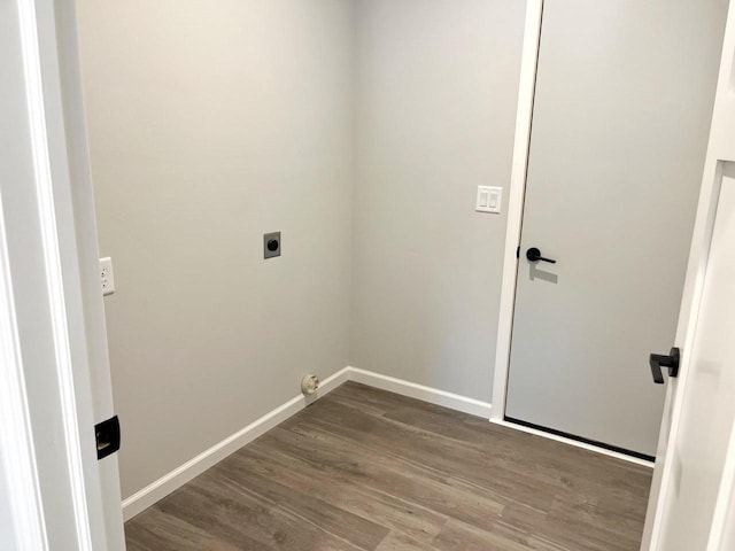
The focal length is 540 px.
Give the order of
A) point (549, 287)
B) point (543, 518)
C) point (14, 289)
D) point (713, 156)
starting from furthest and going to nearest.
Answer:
point (549, 287) > point (543, 518) > point (713, 156) > point (14, 289)

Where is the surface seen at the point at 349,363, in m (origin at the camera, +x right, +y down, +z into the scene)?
(-0.11, 0.53, 3.30)

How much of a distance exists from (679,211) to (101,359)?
2.25m

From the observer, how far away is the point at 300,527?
2.04m

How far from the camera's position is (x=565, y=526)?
82.0 inches

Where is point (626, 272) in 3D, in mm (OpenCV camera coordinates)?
(1141, -13, 2387)

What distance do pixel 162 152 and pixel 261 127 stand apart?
53cm

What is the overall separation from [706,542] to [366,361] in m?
2.55

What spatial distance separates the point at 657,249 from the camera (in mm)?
2301

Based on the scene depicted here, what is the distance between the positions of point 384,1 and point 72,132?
2417 millimetres

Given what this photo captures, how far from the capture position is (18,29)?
1.87 feet

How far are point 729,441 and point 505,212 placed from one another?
2011 millimetres

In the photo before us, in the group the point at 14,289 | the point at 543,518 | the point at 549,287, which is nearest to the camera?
the point at 14,289

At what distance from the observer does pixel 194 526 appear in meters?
2.02

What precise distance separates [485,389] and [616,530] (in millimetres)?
937

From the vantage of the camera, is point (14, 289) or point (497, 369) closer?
point (14, 289)

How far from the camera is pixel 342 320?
10.4 feet

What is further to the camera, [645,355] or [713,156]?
[645,355]

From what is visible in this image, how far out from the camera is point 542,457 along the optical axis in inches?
99.6

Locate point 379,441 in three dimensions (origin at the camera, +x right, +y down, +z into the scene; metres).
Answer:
(0.06, 0.81, 2.63)

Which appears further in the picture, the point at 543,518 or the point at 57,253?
the point at 543,518

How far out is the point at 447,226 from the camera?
2.79 m

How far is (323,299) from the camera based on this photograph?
2.96m
